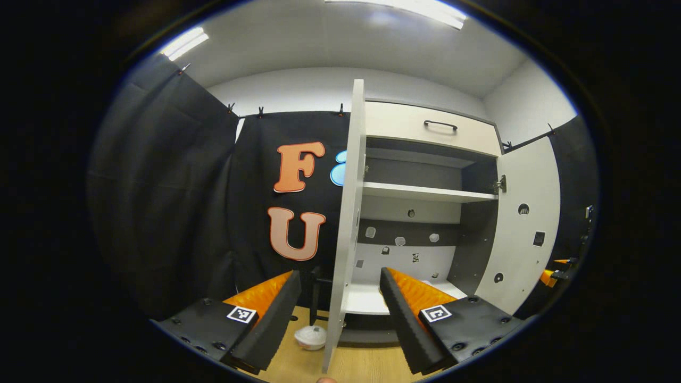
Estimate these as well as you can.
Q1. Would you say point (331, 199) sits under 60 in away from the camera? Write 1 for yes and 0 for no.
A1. 1

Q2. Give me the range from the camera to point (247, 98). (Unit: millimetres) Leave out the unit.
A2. 1714

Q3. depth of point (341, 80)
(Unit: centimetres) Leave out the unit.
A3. 161.7

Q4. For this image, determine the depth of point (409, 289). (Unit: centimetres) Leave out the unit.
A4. 9.9

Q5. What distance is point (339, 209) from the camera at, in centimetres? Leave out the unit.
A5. 81.9

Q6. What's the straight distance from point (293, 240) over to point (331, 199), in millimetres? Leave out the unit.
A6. 310

